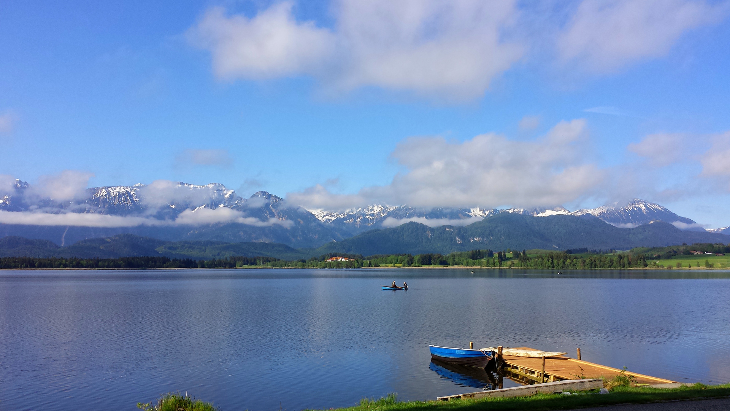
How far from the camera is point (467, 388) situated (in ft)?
106

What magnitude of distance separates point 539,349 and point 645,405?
80.0 feet

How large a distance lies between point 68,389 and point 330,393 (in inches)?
722

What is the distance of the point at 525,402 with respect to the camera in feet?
70.4

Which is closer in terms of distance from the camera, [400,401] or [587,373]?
[400,401]

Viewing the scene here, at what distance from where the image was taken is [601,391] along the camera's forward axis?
24.7 meters

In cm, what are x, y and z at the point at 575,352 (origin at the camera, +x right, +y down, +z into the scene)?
(1979, 1382, 4297)

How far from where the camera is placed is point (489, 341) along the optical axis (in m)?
48.3

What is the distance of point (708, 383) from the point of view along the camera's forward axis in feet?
106

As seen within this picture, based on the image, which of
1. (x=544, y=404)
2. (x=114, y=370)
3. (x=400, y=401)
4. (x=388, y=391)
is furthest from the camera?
(x=114, y=370)

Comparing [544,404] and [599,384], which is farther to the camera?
[599,384]

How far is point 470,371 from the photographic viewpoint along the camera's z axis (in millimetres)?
37750

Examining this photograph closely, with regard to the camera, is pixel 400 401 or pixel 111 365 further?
pixel 111 365

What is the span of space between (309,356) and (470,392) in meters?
17.2

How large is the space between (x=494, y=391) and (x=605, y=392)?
5.73m

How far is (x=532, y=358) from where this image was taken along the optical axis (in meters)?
38.1

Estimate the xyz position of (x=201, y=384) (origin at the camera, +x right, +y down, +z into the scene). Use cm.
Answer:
(-1189, 1299, 3319)

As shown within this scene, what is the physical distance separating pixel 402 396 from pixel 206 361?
19399mm

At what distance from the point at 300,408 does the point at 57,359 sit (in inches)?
1067

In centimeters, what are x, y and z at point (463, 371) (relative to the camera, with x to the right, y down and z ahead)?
(809, 1361, 3747)

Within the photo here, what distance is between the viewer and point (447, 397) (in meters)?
25.8

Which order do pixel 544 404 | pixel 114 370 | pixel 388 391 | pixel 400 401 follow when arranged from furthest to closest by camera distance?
pixel 114 370 → pixel 388 391 → pixel 400 401 → pixel 544 404

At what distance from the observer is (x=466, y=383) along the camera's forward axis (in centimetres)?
3384
